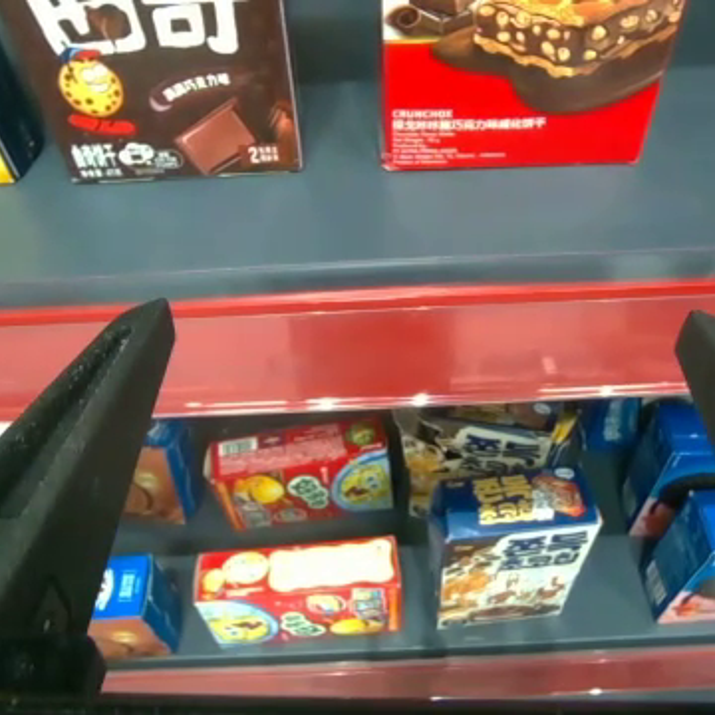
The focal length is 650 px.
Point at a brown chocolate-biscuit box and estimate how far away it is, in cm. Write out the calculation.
Position in the image: (159, 72)
Edge pixels: (34, 91), (292, 91)
Span in the image = 292 - 34 = 258 px
Physical span ~ 9.4 cm
Depth = focal length * physical span / span in the image = 650 * 9.4 / 258 = 23.7 cm
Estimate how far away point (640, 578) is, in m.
0.561
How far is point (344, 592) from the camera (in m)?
0.493
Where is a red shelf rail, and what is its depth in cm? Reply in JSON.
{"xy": [477, 344], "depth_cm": 22.4}
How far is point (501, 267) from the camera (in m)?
0.224
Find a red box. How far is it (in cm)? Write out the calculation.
Position in the image: (283, 594)
Edge pixels: (195, 602), (401, 583)
Span in the image = sqrt((401 - 195)**2 + (602 - 583)**2) = 207 px
Physical span ~ 15.5 cm
Depth = focal length * physical span / span in the image = 650 * 15.5 / 207 = 48.7 cm
